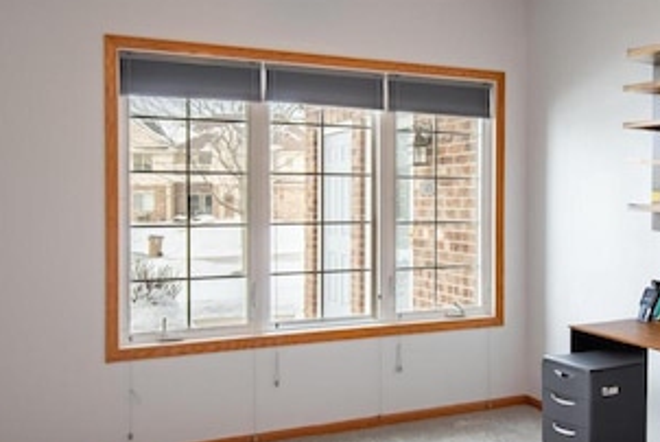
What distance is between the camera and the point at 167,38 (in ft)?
14.5

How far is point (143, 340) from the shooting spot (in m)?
4.46

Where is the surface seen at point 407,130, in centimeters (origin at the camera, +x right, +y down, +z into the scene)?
(47, -54, 511)

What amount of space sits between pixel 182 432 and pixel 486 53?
2.84m

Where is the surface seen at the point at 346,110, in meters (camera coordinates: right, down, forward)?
(0.10, -0.63, 4.95)

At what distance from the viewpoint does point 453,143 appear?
526 centimetres

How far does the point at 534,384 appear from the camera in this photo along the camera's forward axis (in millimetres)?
5280

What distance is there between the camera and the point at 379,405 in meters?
4.92

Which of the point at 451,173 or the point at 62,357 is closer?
the point at 62,357

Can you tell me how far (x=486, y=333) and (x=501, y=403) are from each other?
46cm

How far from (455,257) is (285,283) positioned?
1.15m

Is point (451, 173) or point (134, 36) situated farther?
point (451, 173)

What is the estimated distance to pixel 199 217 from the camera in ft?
15.1

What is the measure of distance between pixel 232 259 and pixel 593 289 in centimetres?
201

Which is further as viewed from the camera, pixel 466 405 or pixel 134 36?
pixel 466 405

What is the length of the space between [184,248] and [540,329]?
7.30 feet

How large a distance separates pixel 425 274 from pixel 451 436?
1031 millimetres

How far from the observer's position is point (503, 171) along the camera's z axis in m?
5.28

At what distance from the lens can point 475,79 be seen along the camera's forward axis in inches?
205

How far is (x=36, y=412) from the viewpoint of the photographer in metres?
4.20

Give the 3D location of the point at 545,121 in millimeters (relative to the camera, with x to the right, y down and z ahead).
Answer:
(1309, -601, 5125)
